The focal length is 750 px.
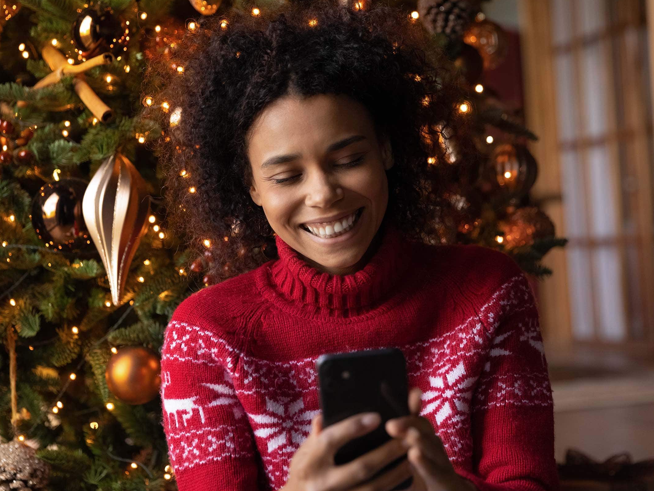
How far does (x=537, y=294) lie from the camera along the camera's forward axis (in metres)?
4.47

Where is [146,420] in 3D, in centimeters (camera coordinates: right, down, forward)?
(-32, 31, 133)

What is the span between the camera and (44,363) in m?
1.37

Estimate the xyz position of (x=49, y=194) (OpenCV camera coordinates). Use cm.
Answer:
(-45, -8, 122)

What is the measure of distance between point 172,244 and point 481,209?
617 mm

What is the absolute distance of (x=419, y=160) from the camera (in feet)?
3.55

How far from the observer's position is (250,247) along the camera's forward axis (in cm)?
113

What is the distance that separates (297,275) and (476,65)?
0.80m

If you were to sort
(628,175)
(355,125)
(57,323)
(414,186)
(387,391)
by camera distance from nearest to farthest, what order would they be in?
(387,391), (355,125), (414,186), (57,323), (628,175)

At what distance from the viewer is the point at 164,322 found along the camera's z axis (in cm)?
134

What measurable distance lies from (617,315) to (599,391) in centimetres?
104

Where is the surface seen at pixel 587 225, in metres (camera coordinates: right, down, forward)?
(1.44, -0.11, 4.16)

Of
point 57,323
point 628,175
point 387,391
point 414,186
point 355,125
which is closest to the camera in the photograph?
point 387,391

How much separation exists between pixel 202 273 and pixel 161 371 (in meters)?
0.19

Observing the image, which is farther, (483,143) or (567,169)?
(567,169)

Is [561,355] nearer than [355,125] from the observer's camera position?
No

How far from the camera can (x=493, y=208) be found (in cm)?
157

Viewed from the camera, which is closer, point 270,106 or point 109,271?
point 270,106

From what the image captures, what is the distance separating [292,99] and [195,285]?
503mm

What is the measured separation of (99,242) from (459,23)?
2.66ft

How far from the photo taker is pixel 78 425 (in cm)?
140

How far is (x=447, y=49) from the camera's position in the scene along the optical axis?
1523 millimetres

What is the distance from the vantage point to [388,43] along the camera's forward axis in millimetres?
1006
